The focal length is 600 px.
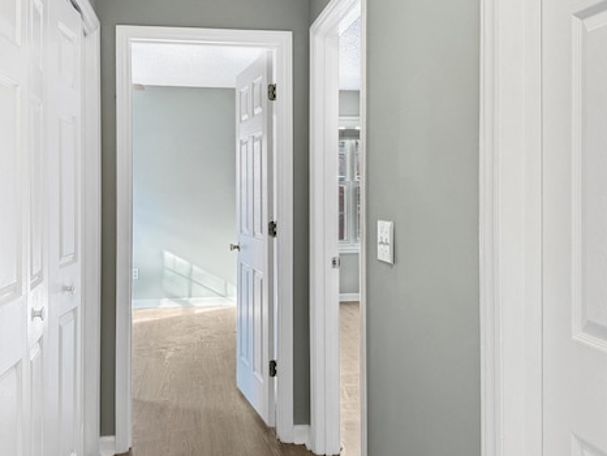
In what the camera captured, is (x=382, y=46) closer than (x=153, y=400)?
Yes

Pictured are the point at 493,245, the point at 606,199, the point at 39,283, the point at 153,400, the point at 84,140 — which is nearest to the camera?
the point at 606,199

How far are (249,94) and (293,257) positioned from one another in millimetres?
1094

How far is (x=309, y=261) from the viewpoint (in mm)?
2983

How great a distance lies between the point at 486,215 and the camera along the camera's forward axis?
4.19ft

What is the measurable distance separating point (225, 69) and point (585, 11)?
508 centimetres

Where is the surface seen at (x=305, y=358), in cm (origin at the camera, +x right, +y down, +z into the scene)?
(1, 66, 304)

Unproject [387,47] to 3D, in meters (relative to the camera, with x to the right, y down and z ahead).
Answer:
(0.26, -0.57, 1.90)

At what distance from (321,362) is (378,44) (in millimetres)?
1560

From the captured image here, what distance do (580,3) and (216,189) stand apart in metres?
5.94

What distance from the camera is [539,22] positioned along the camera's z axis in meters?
1.18

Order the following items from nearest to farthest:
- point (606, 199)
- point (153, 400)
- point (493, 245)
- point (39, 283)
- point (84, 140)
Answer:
point (606, 199), point (493, 245), point (39, 283), point (84, 140), point (153, 400)

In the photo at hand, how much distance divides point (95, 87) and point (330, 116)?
3.64 ft

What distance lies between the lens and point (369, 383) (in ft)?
6.90

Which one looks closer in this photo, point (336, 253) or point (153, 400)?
point (336, 253)

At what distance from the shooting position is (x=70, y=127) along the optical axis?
7.52ft

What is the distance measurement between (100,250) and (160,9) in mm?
1207

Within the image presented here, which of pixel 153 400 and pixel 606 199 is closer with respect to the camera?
pixel 606 199

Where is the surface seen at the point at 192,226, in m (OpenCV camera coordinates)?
(-1.27, -0.02, 6.77)

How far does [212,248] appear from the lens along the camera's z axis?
22.5 ft

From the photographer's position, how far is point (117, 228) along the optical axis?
2.84 metres

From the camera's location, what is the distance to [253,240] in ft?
11.3

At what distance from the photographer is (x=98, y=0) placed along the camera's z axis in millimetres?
2815
